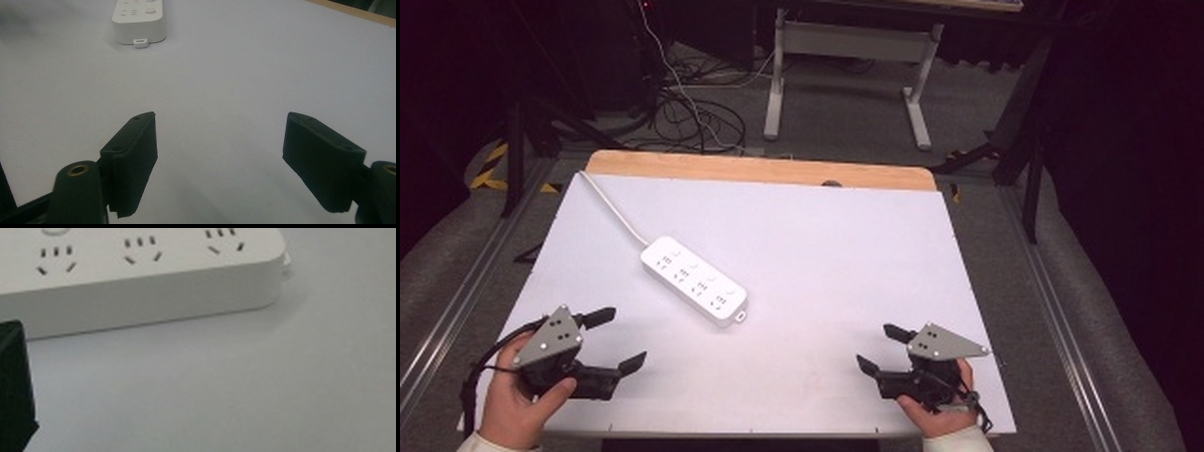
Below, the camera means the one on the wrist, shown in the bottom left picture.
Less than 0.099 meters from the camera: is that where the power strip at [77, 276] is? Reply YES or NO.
NO
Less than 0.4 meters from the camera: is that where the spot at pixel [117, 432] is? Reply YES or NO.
YES
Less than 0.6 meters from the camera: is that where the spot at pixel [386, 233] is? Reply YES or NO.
YES
